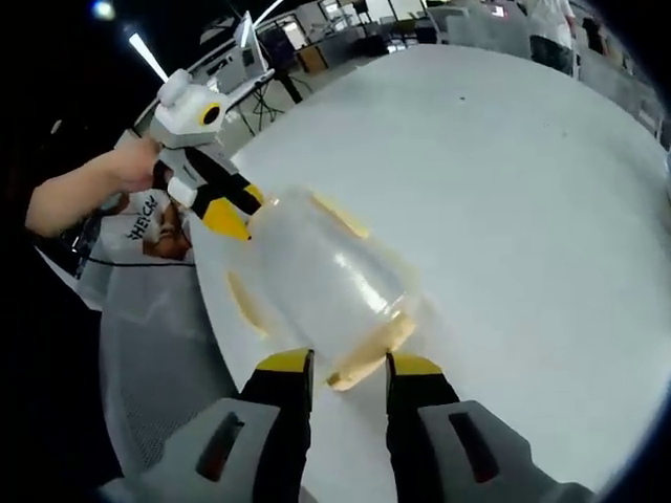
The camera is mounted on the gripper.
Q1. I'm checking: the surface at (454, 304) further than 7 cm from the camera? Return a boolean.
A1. true

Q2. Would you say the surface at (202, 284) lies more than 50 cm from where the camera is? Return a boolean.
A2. false

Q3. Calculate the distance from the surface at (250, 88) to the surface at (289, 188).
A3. ~46.2 cm

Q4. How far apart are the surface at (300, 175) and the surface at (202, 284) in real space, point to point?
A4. ~25.8 cm

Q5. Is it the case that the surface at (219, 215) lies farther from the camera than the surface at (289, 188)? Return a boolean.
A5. false

